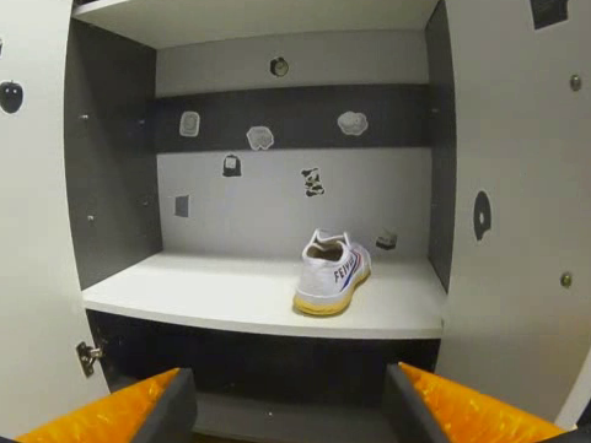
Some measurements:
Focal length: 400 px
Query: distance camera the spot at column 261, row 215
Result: 0.709m
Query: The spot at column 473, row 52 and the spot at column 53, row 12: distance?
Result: 0.483m
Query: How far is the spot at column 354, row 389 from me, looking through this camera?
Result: 0.548m
